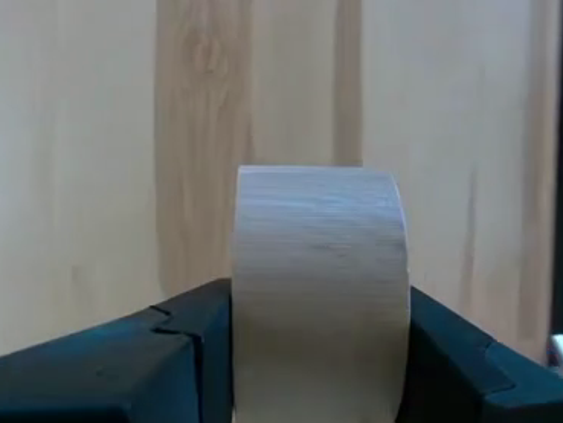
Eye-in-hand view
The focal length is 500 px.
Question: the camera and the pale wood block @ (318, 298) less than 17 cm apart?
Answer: Yep

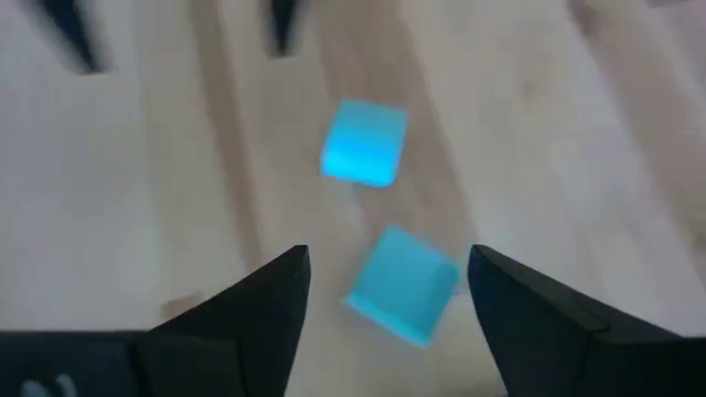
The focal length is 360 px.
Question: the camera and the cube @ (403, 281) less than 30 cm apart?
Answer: Yep

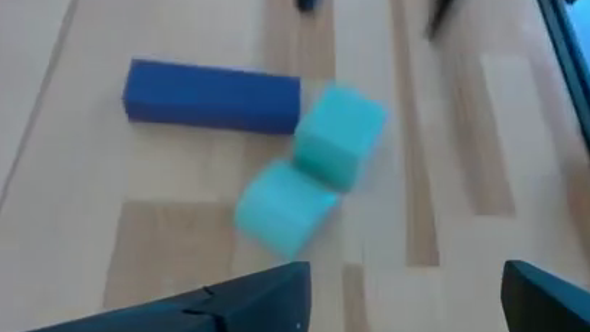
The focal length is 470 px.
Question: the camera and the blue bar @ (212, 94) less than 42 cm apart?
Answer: Yep

